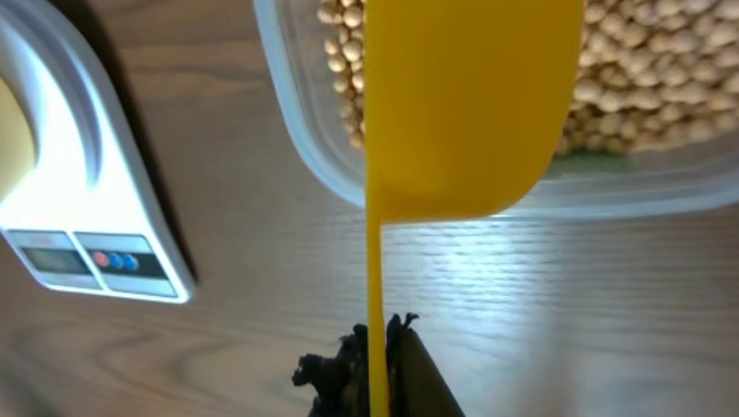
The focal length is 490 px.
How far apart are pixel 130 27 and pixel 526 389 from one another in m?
0.304

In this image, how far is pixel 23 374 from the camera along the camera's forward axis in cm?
50.6

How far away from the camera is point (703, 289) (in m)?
0.223

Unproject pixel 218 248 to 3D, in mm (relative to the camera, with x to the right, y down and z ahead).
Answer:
(-99, 26, 318)

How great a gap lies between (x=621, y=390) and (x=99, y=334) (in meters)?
0.402

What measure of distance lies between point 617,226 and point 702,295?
51mm

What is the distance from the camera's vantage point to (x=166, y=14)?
0.249 m

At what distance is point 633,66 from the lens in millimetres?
148

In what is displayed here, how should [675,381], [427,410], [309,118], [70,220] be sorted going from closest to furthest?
[427,410]
[309,118]
[675,381]
[70,220]

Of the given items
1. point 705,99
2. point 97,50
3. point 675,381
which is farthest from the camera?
point 97,50

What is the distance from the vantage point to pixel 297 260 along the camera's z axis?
0.300m

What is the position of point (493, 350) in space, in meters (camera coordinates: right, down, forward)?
(0.071, 0.082, 0.281)

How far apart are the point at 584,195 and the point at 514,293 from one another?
12.0 cm

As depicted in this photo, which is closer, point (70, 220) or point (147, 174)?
point (147, 174)

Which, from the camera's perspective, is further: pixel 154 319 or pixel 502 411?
pixel 154 319

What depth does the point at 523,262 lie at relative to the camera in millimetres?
249

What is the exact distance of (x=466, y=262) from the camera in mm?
260

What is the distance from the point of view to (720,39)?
0.134 m

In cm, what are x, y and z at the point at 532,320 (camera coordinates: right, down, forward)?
(8.8, 6.0, 26.3)

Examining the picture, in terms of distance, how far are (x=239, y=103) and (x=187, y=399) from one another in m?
0.287

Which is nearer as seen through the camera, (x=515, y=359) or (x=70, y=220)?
(x=515, y=359)

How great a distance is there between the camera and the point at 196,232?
1.042 ft

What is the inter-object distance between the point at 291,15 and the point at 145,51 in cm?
14.5
